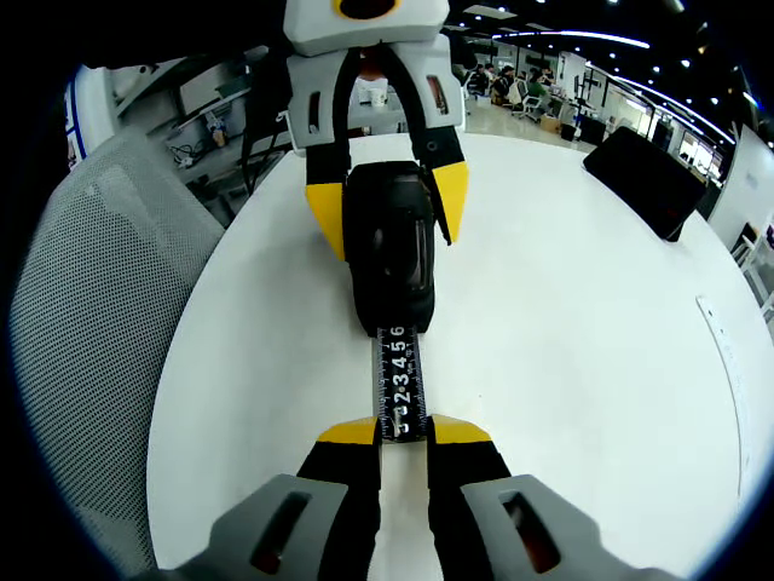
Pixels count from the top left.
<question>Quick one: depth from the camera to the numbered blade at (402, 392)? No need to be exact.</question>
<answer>5 inches</answer>
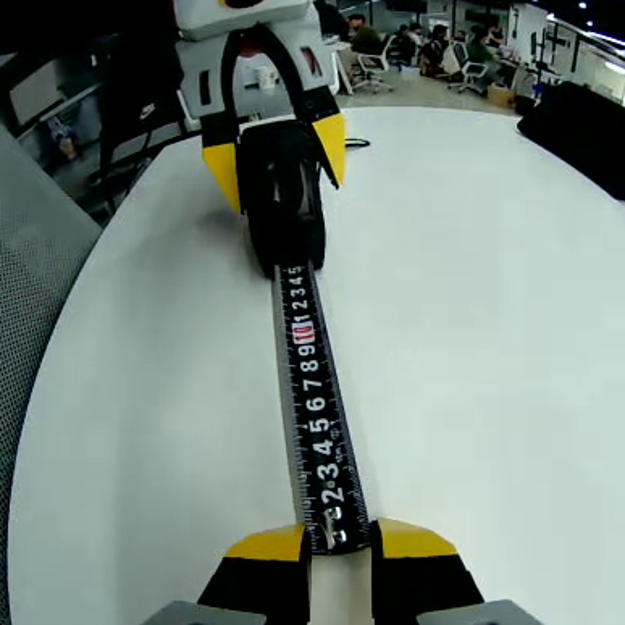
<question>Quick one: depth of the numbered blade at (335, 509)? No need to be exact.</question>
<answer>5 inches</answer>
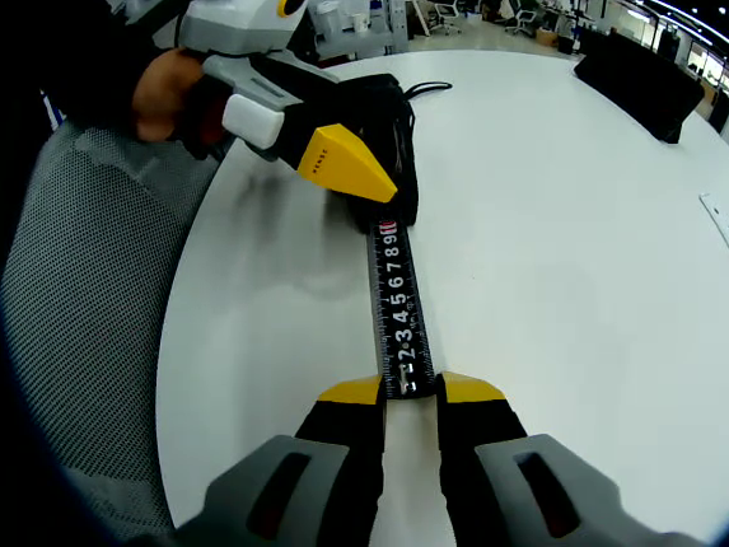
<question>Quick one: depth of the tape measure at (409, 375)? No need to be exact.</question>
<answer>4 inches</answer>
